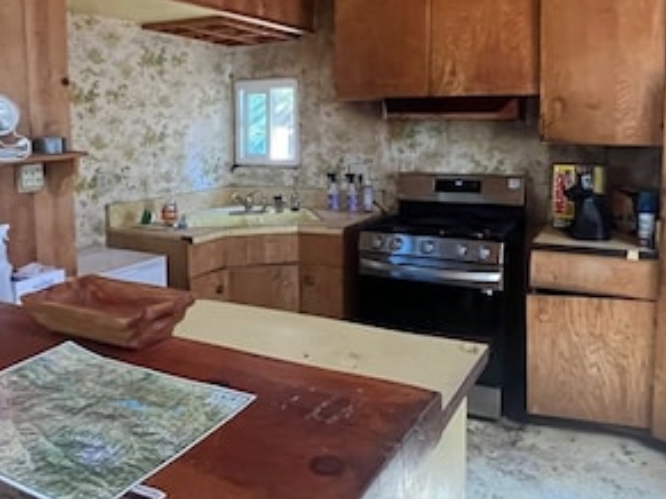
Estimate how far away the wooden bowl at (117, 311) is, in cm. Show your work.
Edge pixels: (23, 297), (179, 324)
Physical size ~ 34.6 cm
Apparent size = sqrt((179 - 23)**2 + (324 - 297)**2) = 158 px
Focal length ~ 590 px
Depth = focal length * physical size / apparent size = 590 * 34.6 / 158 = 129.2 cm
